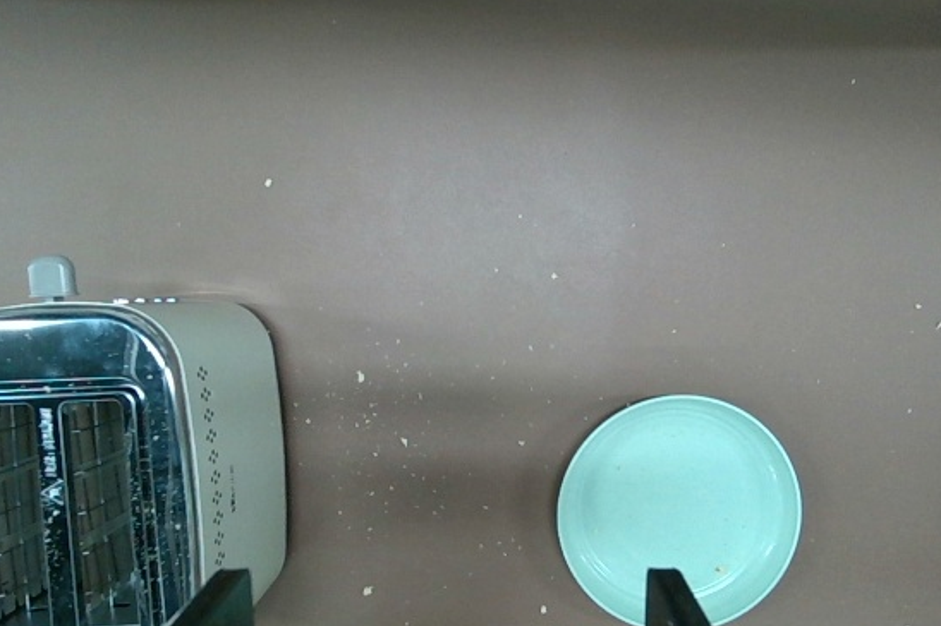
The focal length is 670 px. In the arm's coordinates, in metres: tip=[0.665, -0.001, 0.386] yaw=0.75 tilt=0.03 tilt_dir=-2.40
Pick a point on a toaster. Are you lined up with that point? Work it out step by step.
Toaster: at (112, 470)
Spot straight below the gripper: (494, 364)
Error right in the picture ≈ -0.232 m
Error up in the picture ≈ -0.041 m
Picture right, in the arm's axes = (cos(yaw), sin(yaw)) = (cos(0.75), sin(0.75)) = (0.732, 0.682)
Picture up, in the arm's axes = (-sin(yaw), cos(yaw)) = (-0.682, 0.732)
Move = error right × picture right + error up × picture up = -0.232 × (0.732, 0.682) + (-0.041) × (-0.682, 0.732) = (-0.142, -0.188) m
Target = tip + move = (0.665, -0.001) + (-0.142, -0.188) = (0.523, -0.189) m
Length of the move = √((-0.142)² + (-0.188)²) = 0.236 m
Lined up (within 0.02 m)? 0.236 ≥ 0.02, so no
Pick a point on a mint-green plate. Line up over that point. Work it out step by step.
Mint-green plate: at (680, 482)
Spot straight below the gripper: (494, 364)
Error right in the picture ≈ 0.154 m
Error up in the picture ≈ -0.100 m
Picture right, in the arm's axes = (cos(yaw), sin(yaw)) = (cos(0.75), sin(0.75)) = (0.732, 0.682)
Picture up, in the arm's axes = (-sin(yaw), cos(yaw)) = (-0.682, 0.732)
Move = error right × picture right + error up × picture up = 0.154 × (0.732, 0.682) + (-0.100) × (-0.682, 0.732) = (0.181, 0.032) m
Target = tip + move = (0.665, -0.001) + (0.181, 0.032) = (0.846, 0.031) m
Length of the move = √(0.181² + 0.032²) = 0.184 m
Lined up before the move (within 0.02 m)? 0.184 ≥ 0.02, so no
